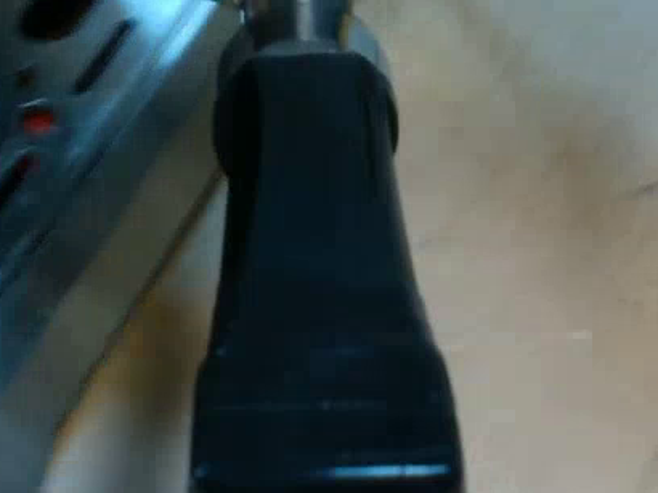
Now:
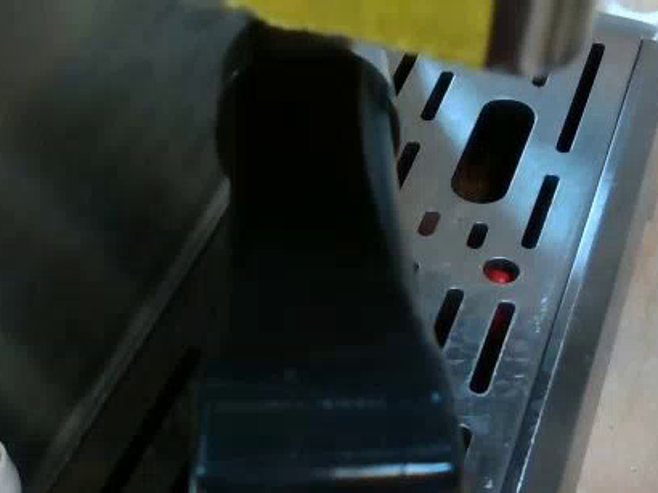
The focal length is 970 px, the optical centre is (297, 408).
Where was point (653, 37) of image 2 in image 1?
out of view
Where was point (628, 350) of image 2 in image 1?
hidden
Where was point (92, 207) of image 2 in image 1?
out of view
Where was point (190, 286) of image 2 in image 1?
out of view
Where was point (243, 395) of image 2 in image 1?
moved
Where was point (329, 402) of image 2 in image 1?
moved
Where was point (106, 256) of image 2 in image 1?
out of view
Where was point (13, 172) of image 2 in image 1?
out of view
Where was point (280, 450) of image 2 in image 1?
moved
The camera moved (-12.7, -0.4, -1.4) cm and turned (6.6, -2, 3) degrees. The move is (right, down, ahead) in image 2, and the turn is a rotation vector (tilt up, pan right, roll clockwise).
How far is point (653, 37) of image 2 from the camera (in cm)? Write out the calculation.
In image 1: out of view, so can't triangulate
Estimated depth ≈ 37.0 cm
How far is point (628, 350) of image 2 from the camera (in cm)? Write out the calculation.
In image 1: hidden, so can't triangulate
Estimated depth ≈ 35.1 cm
